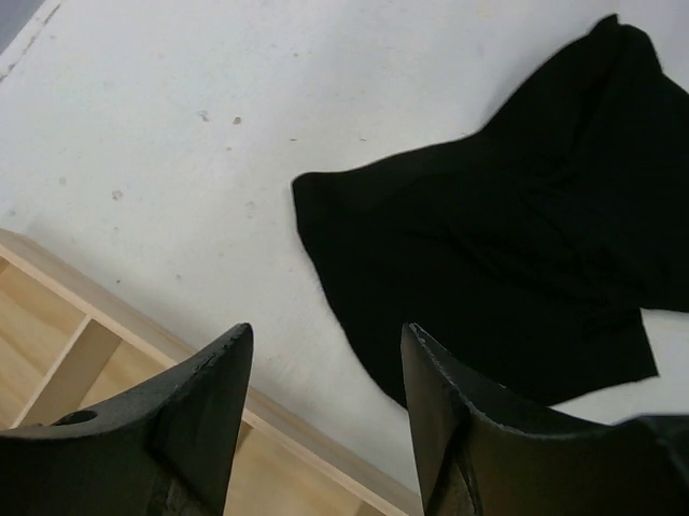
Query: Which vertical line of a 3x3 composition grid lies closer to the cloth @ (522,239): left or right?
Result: Right
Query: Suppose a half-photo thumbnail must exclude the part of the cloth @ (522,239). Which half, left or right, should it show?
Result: Left
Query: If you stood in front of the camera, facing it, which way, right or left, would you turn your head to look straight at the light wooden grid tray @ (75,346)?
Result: Right
